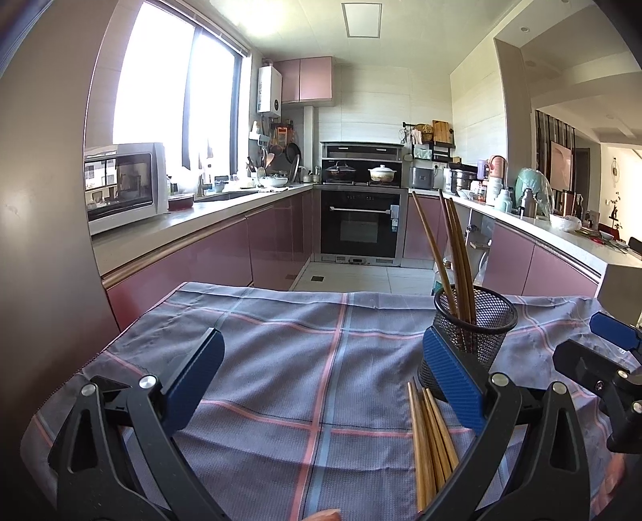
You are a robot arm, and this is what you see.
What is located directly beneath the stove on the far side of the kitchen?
A black built-in oven
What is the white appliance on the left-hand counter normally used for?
Heating food
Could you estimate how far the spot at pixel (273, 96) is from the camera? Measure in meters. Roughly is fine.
2.1 m
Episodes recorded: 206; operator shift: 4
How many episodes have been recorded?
206 episodes
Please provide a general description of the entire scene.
The photo shows a kitchen with glossy mauve cabinets, pale countertops and a bright window on the left. In the foreground, a table is covered with a checked cloth, on which there are wooden sticks and a black mesh container. Dark gripper jaws with blue pads extend into the view from the lower edge and the right side.
